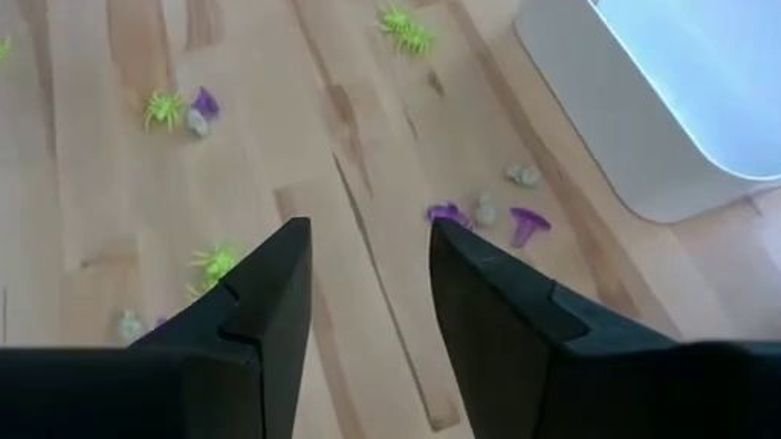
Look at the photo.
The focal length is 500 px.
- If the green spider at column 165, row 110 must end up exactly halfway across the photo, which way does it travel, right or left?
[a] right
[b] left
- a
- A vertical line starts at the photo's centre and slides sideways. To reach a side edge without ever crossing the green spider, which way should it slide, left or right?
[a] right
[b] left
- a
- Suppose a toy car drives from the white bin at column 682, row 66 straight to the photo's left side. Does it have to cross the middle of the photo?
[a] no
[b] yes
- b
